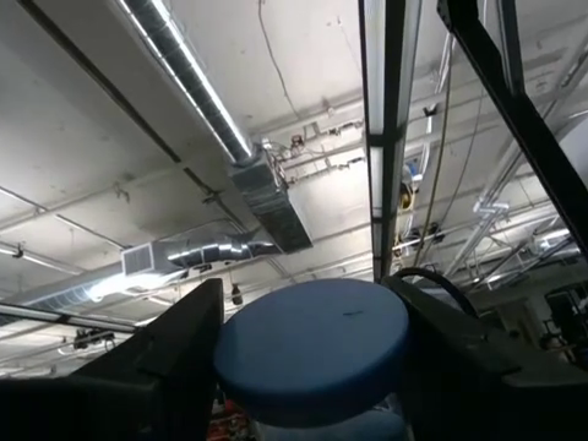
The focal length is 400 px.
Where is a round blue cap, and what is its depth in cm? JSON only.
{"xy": [306, 357], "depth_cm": 7.8}
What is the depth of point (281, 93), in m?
2.42
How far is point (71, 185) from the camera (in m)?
2.75
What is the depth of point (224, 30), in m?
1.94
